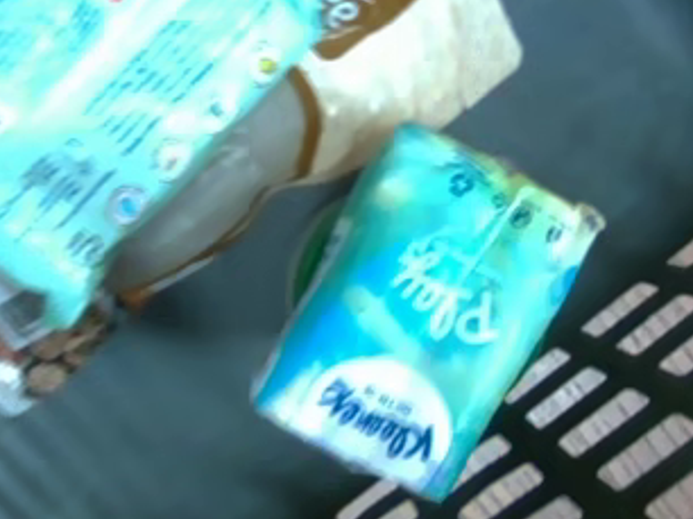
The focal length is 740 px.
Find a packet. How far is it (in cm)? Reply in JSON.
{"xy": [442, 282], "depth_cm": 16.2}
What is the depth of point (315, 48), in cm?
22.7
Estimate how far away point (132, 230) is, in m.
0.22
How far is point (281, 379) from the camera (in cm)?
17.0
